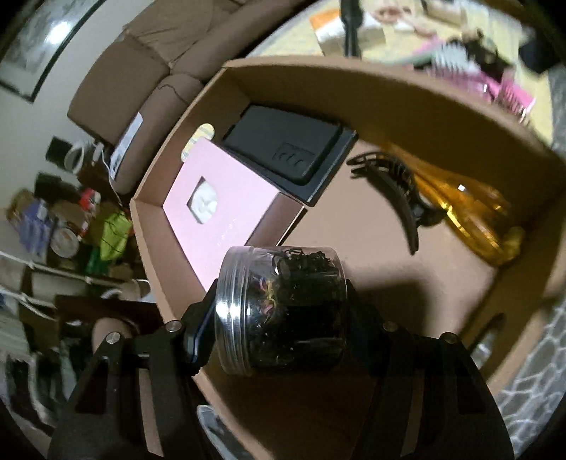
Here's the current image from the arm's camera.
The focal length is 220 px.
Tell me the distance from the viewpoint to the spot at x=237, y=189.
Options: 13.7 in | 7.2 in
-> 7.2 in
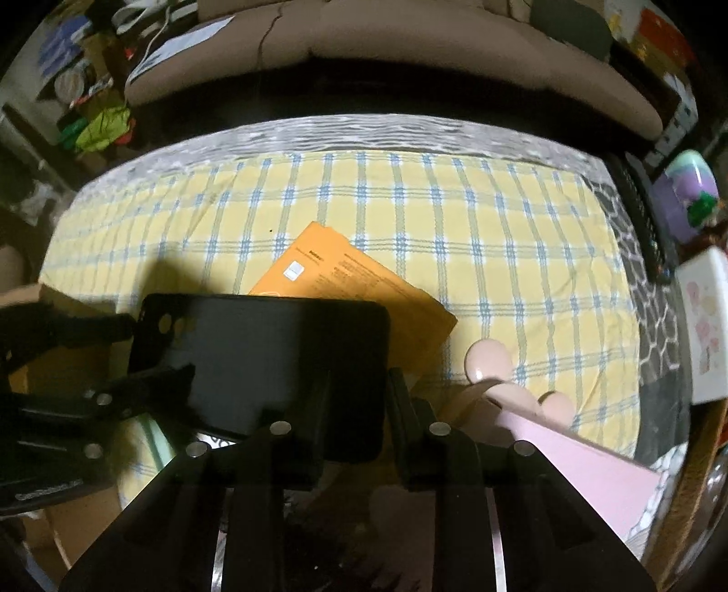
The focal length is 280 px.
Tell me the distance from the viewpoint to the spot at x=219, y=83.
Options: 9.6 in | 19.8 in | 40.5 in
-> 19.8 in
